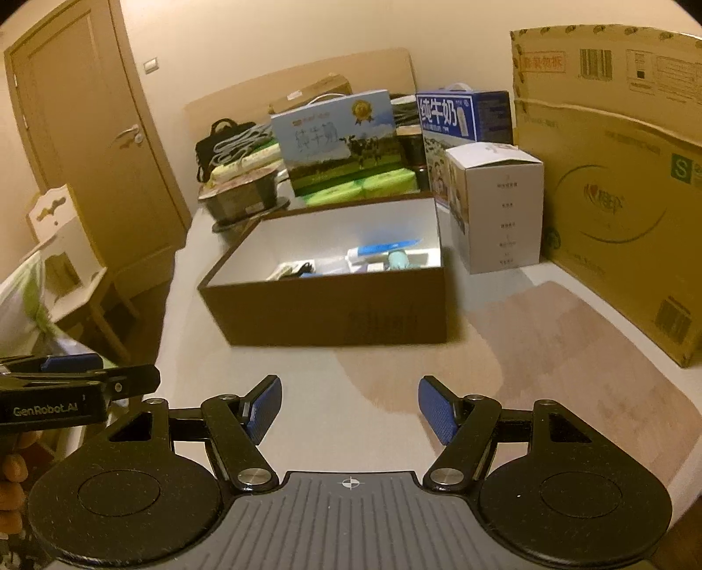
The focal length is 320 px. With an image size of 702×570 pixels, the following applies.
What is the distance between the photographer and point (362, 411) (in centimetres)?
36.1

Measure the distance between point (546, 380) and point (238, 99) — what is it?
1.82 meters

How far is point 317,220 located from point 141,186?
1.60 m

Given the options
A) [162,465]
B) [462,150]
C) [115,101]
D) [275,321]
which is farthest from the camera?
[115,101]

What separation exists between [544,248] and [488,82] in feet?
3.63

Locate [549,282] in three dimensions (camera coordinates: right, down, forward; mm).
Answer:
(317, -34, 453)

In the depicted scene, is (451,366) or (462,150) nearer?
(451,366)

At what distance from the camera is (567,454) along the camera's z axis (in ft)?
0.18

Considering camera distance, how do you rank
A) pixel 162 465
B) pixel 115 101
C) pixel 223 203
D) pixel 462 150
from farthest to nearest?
1. pixel 115 101
2. pixel 223 203
3. pixel 462 150
4. pixel 162 465

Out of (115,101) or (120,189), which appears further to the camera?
(120,189)

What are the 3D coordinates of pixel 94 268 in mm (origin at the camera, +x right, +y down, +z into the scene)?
(-1272, -175, 1270)

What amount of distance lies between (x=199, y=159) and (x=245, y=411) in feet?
5.85

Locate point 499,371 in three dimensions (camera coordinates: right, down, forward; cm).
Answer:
(17.8, 8.1, 35.8)

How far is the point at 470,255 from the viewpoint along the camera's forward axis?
49.3 centimetres

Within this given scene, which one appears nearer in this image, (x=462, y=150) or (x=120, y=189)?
(x=462, y=150)

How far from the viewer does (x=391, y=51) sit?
150.0cm

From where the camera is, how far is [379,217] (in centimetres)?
57.3

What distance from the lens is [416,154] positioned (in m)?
0.76

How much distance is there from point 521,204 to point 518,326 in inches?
7.40

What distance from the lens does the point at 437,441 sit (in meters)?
0.31

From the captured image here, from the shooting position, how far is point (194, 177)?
1.65m

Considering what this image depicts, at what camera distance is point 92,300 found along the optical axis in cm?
112.7

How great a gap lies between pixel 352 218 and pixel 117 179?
1745mm
